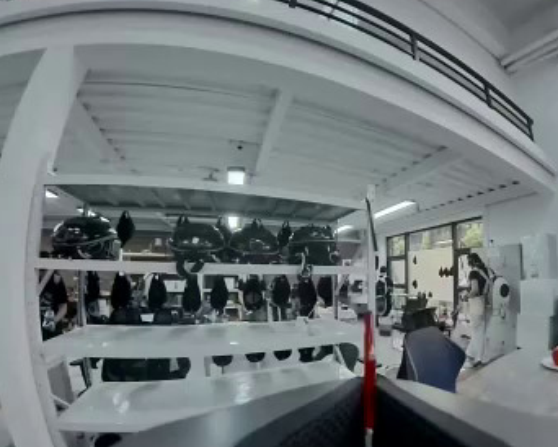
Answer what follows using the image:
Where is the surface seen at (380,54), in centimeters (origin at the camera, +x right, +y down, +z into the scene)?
(65.3, -129.1, 159.3)

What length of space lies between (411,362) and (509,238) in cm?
373.6

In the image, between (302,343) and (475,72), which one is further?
(475,72)

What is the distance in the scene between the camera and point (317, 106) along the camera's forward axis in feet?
7.35

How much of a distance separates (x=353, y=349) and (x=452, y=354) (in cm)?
108.8

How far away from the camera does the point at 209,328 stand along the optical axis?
163.8 centimetres

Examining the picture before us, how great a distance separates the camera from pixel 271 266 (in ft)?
4.37

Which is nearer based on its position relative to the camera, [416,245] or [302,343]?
[302,343]

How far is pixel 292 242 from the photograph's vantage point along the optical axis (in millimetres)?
1527

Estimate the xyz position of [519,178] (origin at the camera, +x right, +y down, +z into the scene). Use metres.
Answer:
(3.031, -0.746, 2.233)

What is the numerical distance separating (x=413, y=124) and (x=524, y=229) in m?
2.94

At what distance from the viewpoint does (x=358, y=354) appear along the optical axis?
1886 mm

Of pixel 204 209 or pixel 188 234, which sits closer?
pixel 188 234

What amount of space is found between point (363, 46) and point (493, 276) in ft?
11.86

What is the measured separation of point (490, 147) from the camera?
188.6cm

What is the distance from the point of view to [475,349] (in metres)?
2.79

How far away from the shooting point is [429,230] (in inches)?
184.58
